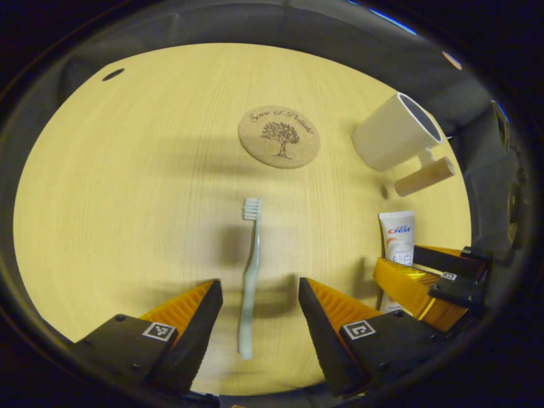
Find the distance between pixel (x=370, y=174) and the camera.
21.7 cm
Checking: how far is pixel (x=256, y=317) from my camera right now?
14.7 cm
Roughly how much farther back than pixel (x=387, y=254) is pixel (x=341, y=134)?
3.7 cm
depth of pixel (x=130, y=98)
16.7 cm
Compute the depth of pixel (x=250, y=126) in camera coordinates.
18.9 cm
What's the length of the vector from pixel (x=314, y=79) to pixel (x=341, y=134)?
14.3 cm
